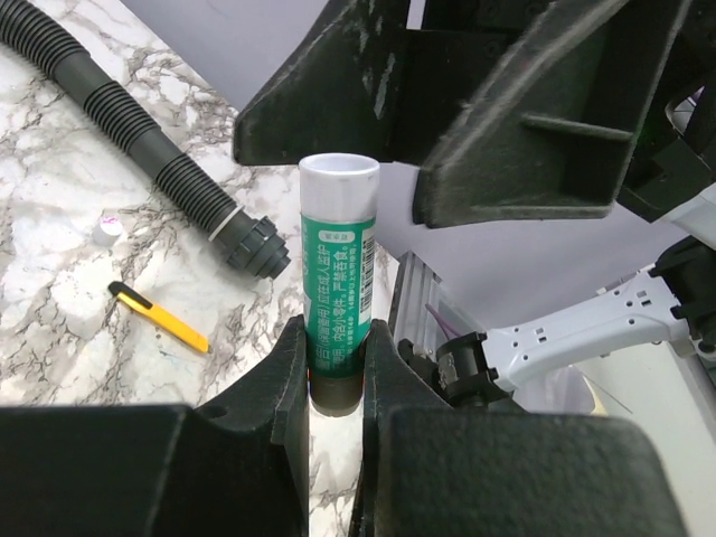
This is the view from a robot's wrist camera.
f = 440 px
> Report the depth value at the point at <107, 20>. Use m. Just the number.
0.559
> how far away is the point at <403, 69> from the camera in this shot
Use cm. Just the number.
16.5
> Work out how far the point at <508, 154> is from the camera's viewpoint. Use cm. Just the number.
10.5
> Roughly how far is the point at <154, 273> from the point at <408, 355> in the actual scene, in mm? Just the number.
370
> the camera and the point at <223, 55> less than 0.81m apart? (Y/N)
Y.
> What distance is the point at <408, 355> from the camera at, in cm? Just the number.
64.8
